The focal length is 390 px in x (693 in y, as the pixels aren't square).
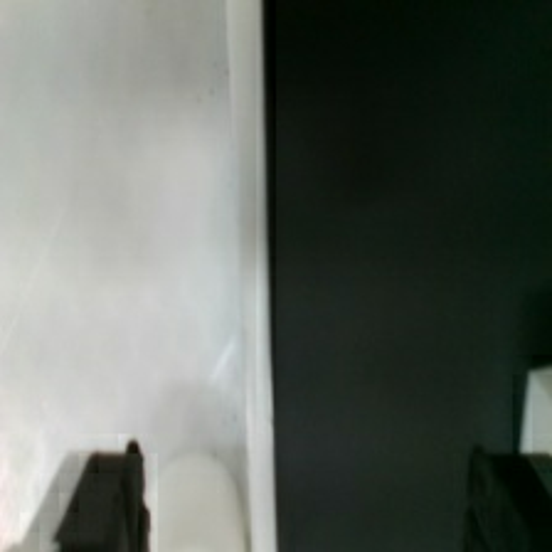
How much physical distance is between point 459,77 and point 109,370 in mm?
121

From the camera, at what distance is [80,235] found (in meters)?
0.112

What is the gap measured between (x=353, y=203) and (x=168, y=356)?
0.065m

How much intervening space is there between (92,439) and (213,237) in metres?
0.055

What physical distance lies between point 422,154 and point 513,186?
0.034 meters

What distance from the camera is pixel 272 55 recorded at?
112 millimetres

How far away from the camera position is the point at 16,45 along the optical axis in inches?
3.90

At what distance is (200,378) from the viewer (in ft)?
0.416

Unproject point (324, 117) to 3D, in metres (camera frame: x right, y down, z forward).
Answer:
(0.013, -0.026, 0.118)

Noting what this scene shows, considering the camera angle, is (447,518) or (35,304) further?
(447,518)

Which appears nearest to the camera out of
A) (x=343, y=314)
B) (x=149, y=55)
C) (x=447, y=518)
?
(x=149, y=55)

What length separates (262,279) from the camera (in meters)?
0.124

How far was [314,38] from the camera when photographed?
113 millimetres

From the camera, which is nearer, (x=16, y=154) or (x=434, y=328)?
(x=16, y=154)

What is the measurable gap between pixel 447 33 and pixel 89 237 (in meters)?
0.111

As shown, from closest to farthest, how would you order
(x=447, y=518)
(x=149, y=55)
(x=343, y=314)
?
1. (x=149, y=55)
2. (x=343, y=314)
3. (x=447, y=518)

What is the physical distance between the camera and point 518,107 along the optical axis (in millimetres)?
127

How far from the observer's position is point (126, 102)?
0.346ft

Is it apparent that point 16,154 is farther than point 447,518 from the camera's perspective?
No

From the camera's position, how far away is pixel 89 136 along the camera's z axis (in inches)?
4.19

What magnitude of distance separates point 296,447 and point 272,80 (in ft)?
0.236

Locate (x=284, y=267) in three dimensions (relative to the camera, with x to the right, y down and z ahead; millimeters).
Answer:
(2, -1, 125)

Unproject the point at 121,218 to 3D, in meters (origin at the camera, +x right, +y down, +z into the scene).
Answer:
(-0.045, -0.009, 0.112)
